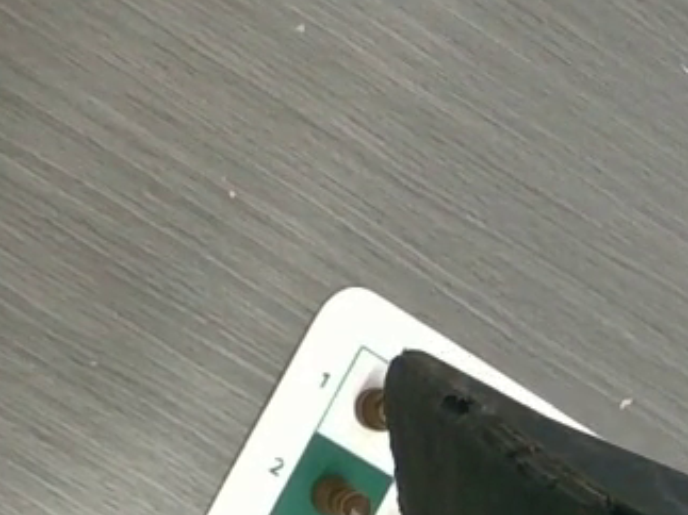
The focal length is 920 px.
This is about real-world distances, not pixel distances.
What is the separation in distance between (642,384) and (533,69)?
13.7 centimetres

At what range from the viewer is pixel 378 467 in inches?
14.33

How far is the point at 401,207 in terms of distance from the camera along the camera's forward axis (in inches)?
14.85

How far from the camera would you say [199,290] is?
13.50 inches

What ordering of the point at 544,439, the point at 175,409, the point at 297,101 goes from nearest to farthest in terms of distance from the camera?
1. the point at 544,439
2. the point at 175,409
3. the point at 297,101

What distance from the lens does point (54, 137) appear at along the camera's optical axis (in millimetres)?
326

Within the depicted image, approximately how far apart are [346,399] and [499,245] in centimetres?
9.0

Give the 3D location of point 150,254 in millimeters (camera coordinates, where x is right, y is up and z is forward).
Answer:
(-72, 1, 337)

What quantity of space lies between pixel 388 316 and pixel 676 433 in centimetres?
13.5

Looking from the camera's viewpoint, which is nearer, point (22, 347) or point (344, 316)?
point (22, 347)

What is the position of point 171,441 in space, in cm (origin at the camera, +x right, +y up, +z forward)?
(-6.4, -6.8, 33.5)

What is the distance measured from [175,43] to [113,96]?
0.032 meters

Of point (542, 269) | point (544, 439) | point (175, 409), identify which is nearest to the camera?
point (544, 439)

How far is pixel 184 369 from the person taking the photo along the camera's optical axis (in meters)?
0.339

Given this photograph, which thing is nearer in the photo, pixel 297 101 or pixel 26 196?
pixel 26 196

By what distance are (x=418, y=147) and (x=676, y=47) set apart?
0.128 m

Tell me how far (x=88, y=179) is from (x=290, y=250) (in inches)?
3.23

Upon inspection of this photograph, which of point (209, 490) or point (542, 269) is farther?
point (542, 269)

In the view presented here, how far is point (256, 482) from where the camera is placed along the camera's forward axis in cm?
34.6

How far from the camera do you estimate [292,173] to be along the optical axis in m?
0.361

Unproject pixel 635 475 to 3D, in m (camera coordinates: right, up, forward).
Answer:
(0.028, -0.022, 0.099)

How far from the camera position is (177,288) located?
340 millimetres

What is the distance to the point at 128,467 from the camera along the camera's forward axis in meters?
0.328
